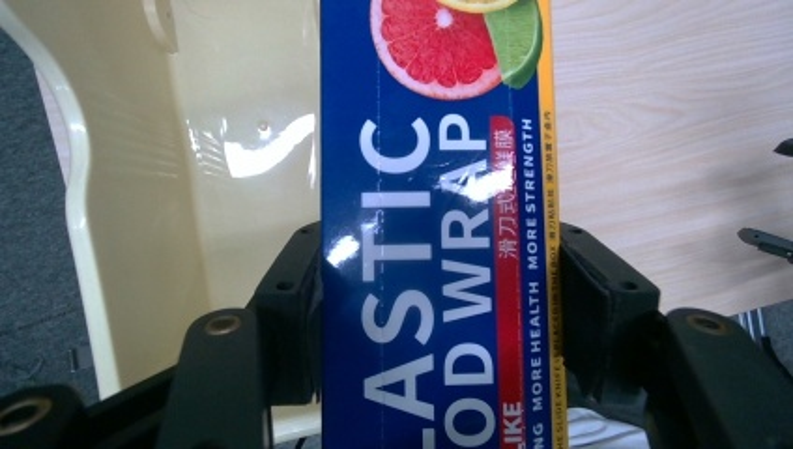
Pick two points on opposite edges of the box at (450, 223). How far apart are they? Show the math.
Real size: about 5.0 cm
Opposite edges: (325, 224), (558, 223)
Apparent size = sqrt((558 - 325)^2 + (224 - 223)^2) = 233 px
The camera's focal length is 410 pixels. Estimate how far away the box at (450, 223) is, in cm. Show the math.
Depth = focal length * real size / apparent size = 410 * 5.0 / 233 = 8.8 cm
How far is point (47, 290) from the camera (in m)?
0.95
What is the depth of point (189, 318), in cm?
31.3
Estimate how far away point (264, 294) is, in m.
0.07
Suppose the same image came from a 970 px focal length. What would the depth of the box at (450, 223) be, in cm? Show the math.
Depth = focal length * real size / apparent size = 970 * 5.0 / 233 = 20.8 cm
